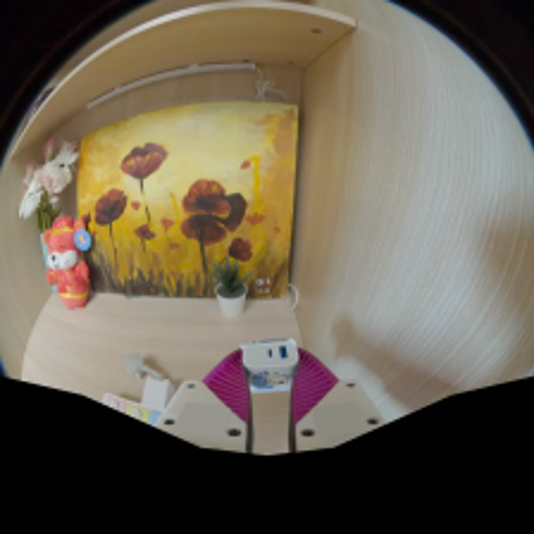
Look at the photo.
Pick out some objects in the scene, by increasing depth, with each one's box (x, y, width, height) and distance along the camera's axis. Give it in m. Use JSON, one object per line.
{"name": "white box", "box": [141, 374, 35, 38], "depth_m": 0.216}
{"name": "yellow flower painting", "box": [79, 103, 219, 195], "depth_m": 0.336}
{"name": "small potted plant", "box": [212, 255, 38, 62], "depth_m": 0.381}

